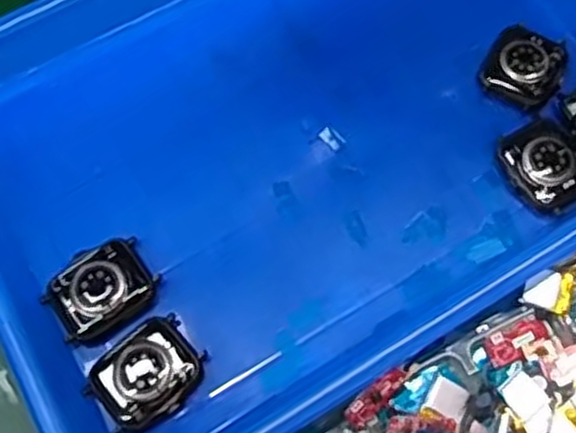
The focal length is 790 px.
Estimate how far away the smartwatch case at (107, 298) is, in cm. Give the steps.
Edges: (57, 319), (145, 261)
Actual span ≈ 4.6 cm
Span in the image = √((145 - 57)² + (319 - 261)²) = 105 px
Distance from the camera = focal length × actual span / span in the image = 790 × 4.6 / 105 = 34.6 cm
